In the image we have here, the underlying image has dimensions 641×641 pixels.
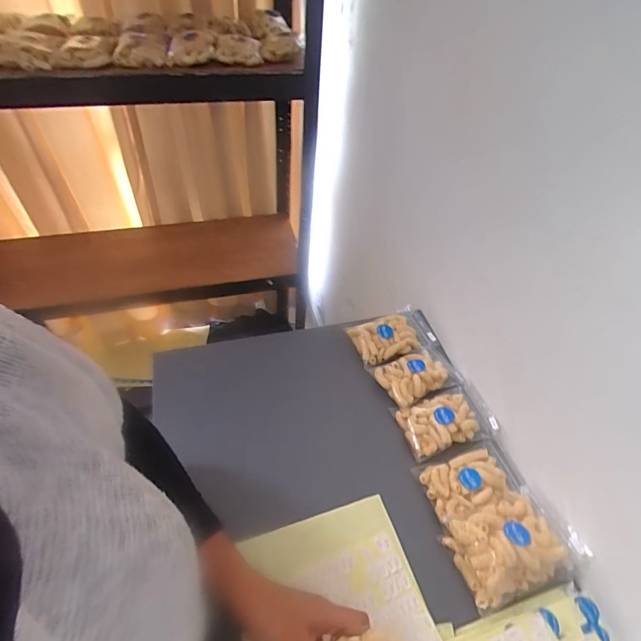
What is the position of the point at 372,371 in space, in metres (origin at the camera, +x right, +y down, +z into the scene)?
(0.085, 0.083, 0.653)

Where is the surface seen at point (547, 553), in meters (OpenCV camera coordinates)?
(0.260, 0.267, 0.460)

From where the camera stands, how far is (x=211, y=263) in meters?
1.148

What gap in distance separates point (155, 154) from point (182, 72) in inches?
13.20

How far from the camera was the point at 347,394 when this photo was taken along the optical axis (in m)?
0.647

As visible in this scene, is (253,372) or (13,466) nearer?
(13,466)

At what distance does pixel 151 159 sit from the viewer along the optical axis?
0.957m

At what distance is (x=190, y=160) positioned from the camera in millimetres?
955

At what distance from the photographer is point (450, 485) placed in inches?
21.08

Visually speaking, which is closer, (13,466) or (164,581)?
(13,466)

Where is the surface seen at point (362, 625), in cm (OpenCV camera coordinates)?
(3.9, 28.1, 37.0)

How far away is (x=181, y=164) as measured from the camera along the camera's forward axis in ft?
3.152

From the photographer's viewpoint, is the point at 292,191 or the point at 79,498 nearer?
the point at 79,498

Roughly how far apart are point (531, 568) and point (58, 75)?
92.7cm

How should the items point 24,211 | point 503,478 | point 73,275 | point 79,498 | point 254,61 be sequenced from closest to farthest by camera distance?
1. point 79,498
2. point 503,478
3. point 254,61
4. point 24,211
5. point 73,275

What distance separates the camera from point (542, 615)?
456 millimetres

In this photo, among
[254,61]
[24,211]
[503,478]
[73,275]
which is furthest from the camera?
[73,275]

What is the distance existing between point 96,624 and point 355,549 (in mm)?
339

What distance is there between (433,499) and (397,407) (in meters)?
0.137

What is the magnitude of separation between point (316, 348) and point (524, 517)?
1.247 ft

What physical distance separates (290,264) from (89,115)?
56.3 centimetres

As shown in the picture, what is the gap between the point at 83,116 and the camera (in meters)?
0.846

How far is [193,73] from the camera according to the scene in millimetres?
656
